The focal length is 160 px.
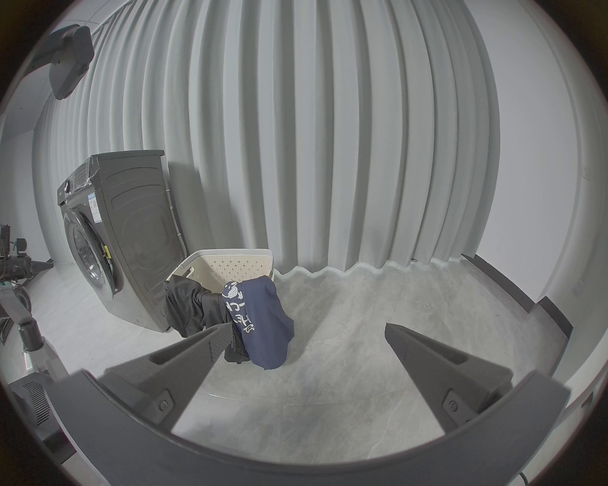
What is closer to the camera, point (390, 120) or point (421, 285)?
point (390, 120)

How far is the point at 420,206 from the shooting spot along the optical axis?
87.6cm

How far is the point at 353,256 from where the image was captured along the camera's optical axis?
41.79 inches

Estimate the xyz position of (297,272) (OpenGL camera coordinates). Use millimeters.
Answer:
(-45, -202, -1099)

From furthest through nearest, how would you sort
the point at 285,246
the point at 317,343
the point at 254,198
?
the point at 285,246
the point at 254,198
the point at 317,343

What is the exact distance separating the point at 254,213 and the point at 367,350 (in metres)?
0.873

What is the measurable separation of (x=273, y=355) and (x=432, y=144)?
49.52 inches

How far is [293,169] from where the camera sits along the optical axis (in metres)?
0.838

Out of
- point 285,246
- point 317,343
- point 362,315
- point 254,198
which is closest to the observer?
point 317,343

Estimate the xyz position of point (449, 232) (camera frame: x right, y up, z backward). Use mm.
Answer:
(1078, 81, -980)

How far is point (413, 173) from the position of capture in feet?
2.714

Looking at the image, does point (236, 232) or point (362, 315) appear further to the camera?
point (236, 232)

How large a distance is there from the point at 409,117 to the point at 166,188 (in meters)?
1.371

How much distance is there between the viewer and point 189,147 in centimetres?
74.8

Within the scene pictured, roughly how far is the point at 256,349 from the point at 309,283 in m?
0.576

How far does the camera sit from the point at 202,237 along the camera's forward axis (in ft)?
3.213

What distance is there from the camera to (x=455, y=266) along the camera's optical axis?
1.058m

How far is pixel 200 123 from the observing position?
2.112 ft

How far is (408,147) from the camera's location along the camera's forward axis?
779 mm

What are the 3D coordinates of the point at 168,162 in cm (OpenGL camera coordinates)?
(-75.6, 44.6, -69.5)

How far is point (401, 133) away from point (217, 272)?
3.795 ft

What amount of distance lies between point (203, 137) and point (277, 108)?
41.0 centimetres

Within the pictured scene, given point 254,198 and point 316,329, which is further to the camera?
point 254,198
